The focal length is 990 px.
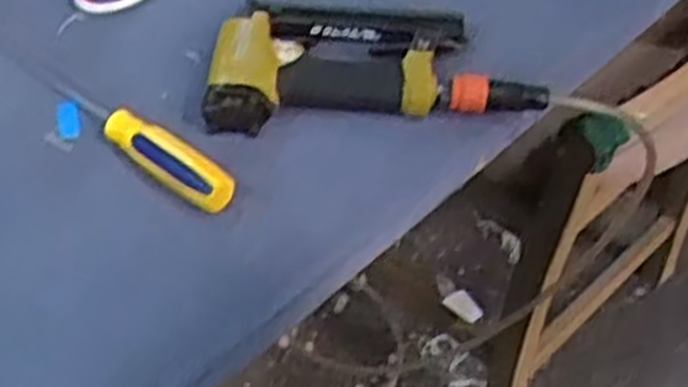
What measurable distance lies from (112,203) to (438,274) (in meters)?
0.830

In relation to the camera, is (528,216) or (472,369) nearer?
(528,216)

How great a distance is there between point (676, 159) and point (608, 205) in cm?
8.2

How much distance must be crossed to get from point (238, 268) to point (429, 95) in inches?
7.49

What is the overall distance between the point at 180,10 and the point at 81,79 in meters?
0.122

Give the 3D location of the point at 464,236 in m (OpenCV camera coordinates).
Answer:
(0.179, 0.063, 1.483)

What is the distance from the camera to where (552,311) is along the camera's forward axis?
1.356 metres

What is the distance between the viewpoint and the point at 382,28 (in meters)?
0.766

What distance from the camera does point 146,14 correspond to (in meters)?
0.829

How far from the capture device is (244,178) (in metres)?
0.709

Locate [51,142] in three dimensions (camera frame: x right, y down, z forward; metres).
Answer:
(-0.220, -0.039, 0.734)

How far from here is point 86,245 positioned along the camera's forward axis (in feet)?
2.353

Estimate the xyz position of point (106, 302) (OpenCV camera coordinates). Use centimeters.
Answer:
(-17.3, 8.0, 71.4)

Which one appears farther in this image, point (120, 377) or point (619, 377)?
point (619, 377)

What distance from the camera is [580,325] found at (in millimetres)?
1366

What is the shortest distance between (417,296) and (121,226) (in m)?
0.818

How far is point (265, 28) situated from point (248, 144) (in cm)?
9.8

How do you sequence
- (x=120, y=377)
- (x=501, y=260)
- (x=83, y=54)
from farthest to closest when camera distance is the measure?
(x=501, y=260) → (x=83, y=54) → (x=120, y=377)

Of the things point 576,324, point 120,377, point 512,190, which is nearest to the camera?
point 120,377

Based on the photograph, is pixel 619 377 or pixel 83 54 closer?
pixel 83 54

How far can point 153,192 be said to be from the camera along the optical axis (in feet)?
2.305

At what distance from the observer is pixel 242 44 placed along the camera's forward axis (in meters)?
0.740

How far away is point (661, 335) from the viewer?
4.724 ft
